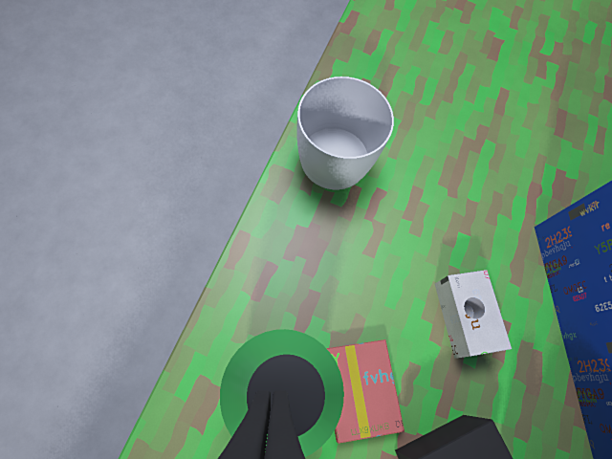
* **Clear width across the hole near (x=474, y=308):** 17 mm
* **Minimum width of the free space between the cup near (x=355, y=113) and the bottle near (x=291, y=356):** 144 mm
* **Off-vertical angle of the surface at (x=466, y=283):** 90 deg
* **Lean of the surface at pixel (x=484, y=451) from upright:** 90 deg
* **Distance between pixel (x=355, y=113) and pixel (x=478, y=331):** 218 mm
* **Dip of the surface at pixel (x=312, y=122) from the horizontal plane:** 82 deg
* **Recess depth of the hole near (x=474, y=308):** 20 mm
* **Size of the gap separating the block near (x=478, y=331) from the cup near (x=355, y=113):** 112 mm
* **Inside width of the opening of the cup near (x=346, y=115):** 76 mm
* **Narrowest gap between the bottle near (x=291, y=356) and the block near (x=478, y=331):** 117 mm
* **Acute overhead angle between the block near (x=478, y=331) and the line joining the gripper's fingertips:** 81 deg
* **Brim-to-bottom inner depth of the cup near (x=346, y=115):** 66 mm
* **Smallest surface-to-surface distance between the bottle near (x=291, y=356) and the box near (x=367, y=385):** 7 mm
